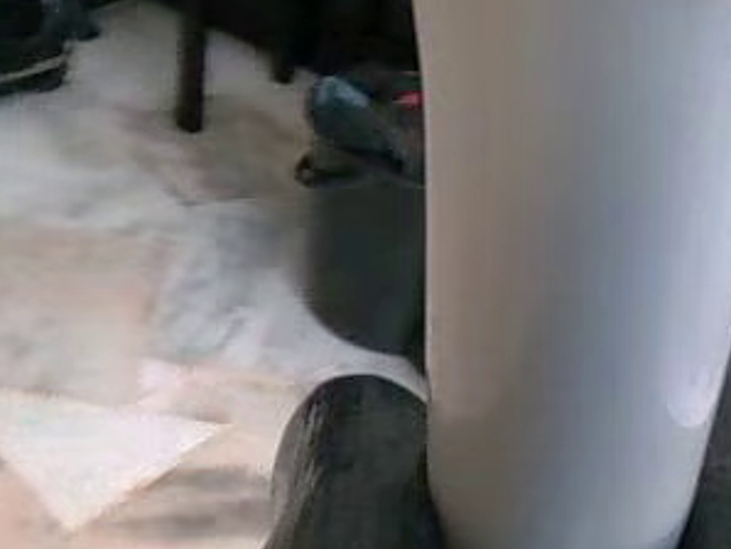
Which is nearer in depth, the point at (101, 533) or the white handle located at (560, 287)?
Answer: white handle located at (560, 287)
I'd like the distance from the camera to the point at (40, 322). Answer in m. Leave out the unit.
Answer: 1.179
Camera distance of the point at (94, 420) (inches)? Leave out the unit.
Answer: 42.2
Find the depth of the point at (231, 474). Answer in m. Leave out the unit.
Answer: 1.041
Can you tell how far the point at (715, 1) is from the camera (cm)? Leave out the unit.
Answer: 5.7
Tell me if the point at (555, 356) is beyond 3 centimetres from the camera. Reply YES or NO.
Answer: YES
